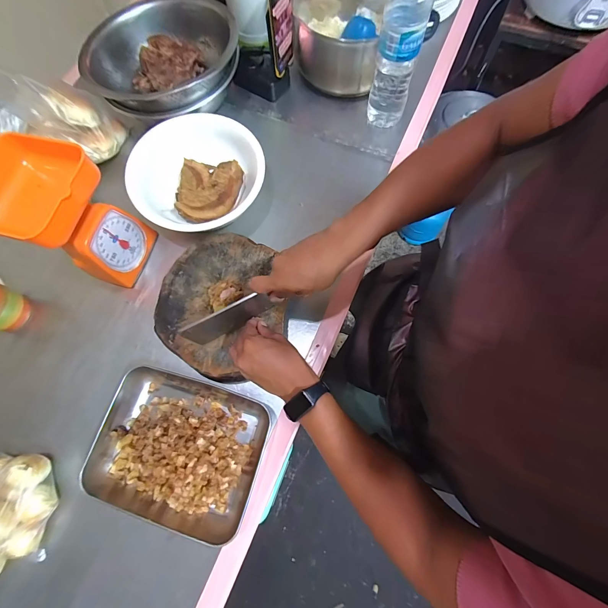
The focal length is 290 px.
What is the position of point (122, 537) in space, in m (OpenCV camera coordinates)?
(-0.285, 0.367, 0.463)

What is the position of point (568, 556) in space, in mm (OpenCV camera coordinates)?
(145, 138, 161)

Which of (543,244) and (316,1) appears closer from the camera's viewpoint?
(543,244)

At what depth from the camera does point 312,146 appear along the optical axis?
64.9cm

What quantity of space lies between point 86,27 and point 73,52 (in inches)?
5.59

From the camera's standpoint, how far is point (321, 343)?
0.522 m

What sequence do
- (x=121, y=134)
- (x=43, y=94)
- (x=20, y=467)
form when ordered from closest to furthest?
(x=20, y=467) → (x=43, y=94) → (x=121, y=134)

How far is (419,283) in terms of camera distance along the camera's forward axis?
363mm

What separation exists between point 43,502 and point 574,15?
61.87 inches

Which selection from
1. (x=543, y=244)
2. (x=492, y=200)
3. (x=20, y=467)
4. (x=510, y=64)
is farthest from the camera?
(x=510, y=64)

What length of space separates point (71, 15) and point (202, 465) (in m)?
2.091

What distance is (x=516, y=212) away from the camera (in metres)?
0.246

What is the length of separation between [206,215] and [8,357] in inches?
23.68

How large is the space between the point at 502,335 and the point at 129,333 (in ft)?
1.900

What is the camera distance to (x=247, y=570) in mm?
1210

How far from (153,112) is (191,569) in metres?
0.800

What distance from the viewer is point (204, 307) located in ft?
1.658

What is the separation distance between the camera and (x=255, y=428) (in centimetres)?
48.6

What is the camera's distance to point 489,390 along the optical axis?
0.707 ft

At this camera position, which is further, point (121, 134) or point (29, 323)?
point (121, 134)

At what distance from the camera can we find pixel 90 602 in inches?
17.01

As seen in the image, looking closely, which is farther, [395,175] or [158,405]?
[158,405]

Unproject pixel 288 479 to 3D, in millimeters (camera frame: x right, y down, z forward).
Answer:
(-68, 768, 1291)
